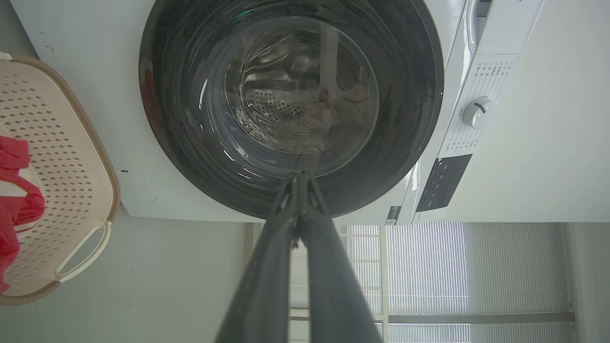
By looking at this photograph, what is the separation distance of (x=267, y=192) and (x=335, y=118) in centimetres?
21.5

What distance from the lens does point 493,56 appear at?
0.37 m

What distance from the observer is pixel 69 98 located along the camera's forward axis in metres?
0.35

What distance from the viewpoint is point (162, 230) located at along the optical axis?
81.8cm

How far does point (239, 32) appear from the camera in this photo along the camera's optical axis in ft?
1.25

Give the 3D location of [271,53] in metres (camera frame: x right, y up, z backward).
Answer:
(-0.057, 0.202, -0.423)

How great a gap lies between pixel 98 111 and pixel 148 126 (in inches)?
4.01

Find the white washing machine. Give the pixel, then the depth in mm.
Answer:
(81, 52), 389 mm

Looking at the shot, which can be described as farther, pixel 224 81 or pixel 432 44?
pixel 224 81

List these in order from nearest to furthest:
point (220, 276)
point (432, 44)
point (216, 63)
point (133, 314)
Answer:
point (432, 44) → point (216, 63) → point (133, 314) → point (220, 276)

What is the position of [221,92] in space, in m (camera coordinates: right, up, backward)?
(-0.158, 0.141, -0.455)

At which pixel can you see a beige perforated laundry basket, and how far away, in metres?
[61, 200], 0.428 metres

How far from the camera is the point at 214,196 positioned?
50.9 cm

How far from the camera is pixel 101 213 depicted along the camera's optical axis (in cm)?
42.9

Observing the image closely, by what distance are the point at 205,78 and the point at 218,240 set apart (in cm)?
106.3

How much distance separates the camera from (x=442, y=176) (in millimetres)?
514

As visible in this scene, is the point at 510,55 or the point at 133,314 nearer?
the point at 510,55

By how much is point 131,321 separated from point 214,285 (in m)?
0.57

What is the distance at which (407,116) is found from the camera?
1.306 ft
